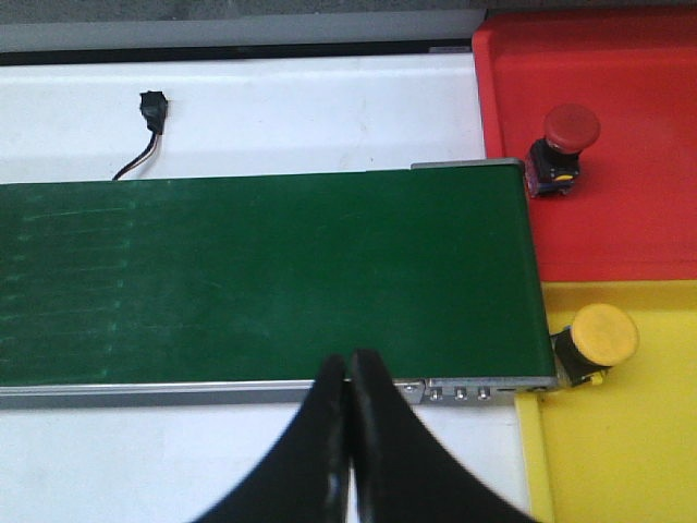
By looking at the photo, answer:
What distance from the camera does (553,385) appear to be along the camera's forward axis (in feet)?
1.029

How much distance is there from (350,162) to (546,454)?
27.0 centimetres

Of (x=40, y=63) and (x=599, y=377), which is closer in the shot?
(x=599, y=377)

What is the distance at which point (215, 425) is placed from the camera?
0.381 m

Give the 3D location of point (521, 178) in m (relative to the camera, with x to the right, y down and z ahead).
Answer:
(0.121, -0.049, 0.372)

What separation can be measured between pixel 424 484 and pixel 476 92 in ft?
1.545

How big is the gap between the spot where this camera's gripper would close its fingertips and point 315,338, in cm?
21.8

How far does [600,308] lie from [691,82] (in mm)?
287

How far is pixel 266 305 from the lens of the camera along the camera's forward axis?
343 mm

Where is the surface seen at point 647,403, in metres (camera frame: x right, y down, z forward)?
(0.205, 0.105, 0.367)

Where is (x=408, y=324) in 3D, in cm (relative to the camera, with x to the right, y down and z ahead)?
(3.9, 4.7, 33.3)

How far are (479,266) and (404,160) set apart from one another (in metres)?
0.152

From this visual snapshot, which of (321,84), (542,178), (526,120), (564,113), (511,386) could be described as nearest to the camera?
(511,386)

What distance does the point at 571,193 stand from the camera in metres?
0.439

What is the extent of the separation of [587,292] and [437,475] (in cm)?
34.8

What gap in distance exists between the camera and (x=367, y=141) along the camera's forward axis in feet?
1.559

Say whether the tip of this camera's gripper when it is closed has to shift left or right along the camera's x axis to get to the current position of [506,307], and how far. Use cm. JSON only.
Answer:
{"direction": "right", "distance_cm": 9.7}

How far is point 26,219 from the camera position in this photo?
0.377 m

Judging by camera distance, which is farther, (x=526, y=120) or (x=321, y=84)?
(x=321, y=84)

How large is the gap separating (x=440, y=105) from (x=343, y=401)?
1.428 feet

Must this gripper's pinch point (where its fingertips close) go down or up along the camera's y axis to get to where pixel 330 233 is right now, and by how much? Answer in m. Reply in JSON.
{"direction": "up", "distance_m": 0.042}

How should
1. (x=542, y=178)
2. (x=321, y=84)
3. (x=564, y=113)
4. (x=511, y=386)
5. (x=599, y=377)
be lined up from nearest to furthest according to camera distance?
(x=511, y=386)
(x=599, y=377)
(x=564, y=113)
(x=542, y=178)
(x=321, y=84)

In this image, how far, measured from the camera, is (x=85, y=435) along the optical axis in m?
0.382

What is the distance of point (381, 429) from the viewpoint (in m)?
0.081

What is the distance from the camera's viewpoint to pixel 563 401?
37.2 cm

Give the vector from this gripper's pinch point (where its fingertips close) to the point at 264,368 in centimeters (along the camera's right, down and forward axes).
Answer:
(-5.2, 4.1, 20.9)

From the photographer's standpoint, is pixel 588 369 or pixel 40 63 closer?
pixel 588 369
